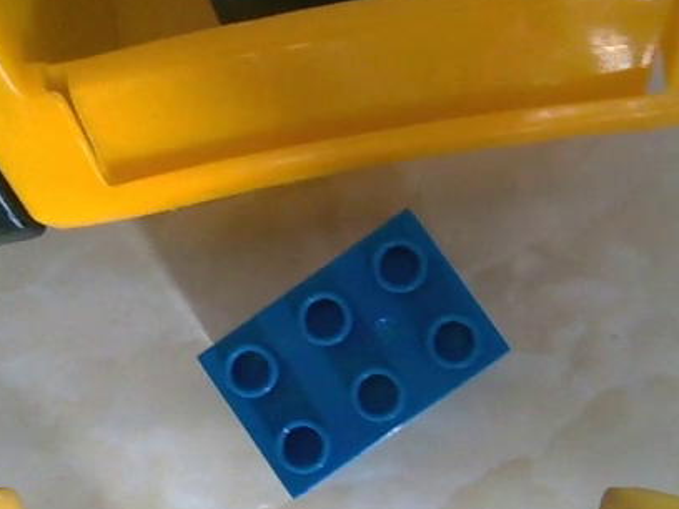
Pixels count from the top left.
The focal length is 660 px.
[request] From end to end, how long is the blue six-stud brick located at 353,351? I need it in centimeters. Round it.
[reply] ~5 cm
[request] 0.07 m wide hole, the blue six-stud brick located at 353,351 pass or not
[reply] Yes
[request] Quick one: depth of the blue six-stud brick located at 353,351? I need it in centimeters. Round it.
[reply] ~12 cm
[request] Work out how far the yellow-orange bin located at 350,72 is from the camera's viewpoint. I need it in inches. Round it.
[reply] ~4 in
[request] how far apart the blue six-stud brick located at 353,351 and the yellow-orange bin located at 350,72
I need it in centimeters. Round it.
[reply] ~5 cm
